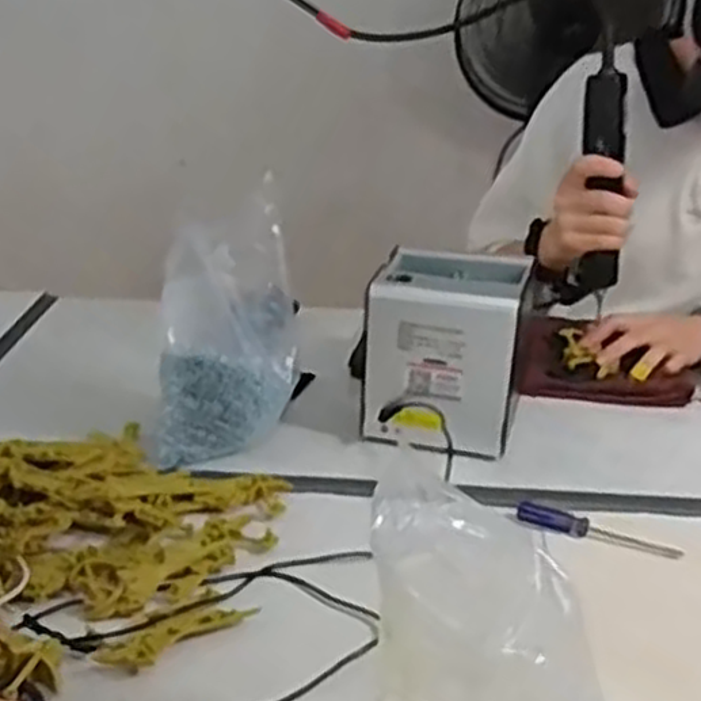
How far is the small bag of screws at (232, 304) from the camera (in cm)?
80.0
